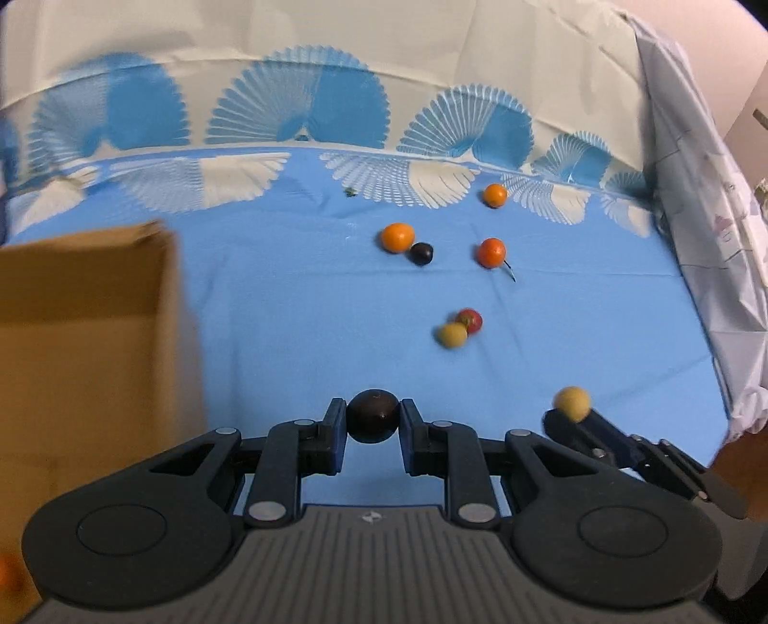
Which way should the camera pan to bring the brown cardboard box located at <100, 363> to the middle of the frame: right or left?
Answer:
left
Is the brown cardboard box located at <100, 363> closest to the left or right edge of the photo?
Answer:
left
